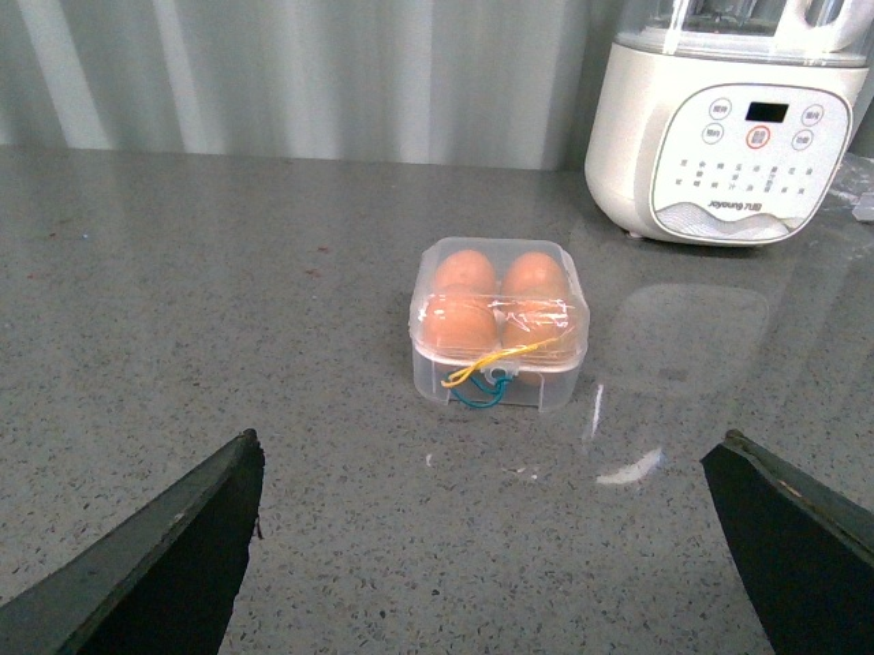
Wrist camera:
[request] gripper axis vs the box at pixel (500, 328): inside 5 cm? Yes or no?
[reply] No
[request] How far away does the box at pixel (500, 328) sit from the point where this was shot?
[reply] 29.2 cm
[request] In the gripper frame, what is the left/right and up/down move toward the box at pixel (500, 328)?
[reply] 2.5 cm to the right, 7.3 cm down
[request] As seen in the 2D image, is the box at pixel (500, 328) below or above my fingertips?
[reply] Above
